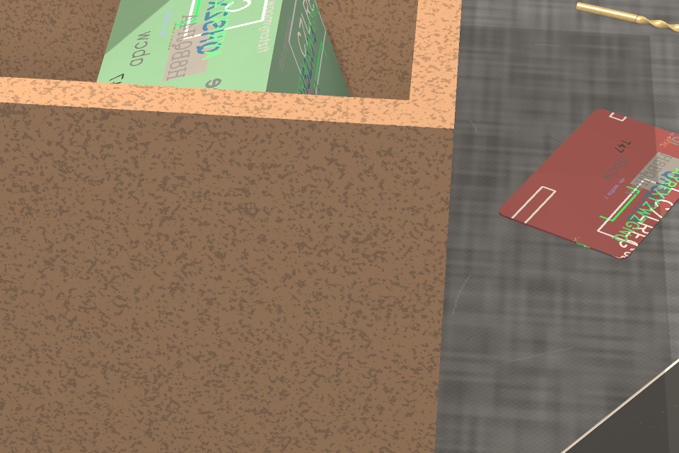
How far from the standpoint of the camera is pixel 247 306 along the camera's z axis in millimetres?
641

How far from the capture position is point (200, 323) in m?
0.646

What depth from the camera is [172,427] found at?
670mm

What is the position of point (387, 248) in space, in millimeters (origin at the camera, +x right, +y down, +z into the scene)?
(13, 6, 625)

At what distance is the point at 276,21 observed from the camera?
2.589 feet

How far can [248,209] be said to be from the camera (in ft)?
2.038

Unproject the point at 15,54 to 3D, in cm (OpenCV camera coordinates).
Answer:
(-12.7, -6.7, 89.3)

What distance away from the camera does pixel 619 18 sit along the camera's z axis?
3.197 ft

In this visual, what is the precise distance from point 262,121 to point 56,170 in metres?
0.060

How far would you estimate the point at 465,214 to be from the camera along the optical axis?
2.820 feet

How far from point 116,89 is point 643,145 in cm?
33.7

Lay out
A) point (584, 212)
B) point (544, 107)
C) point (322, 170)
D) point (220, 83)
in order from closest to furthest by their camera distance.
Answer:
point (322, 170), point (220, 83), point (584, 212), point (544, 107)

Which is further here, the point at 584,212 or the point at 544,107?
the point at 544,107

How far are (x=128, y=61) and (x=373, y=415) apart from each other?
0.196 metres

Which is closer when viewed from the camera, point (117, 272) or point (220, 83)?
point (117, 272)

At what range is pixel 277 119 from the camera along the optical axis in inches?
23.75

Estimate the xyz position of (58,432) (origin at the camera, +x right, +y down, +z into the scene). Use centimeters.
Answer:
(-8.3, 6.1, 67.4)

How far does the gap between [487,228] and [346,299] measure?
0.732 feet

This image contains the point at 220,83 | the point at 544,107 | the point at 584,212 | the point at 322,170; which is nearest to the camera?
the point at 322,170

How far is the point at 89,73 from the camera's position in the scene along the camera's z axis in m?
0.895

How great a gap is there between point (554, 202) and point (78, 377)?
0.862 feet

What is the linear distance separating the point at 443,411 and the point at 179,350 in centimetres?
14.4

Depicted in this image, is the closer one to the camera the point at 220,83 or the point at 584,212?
the point at 220,83
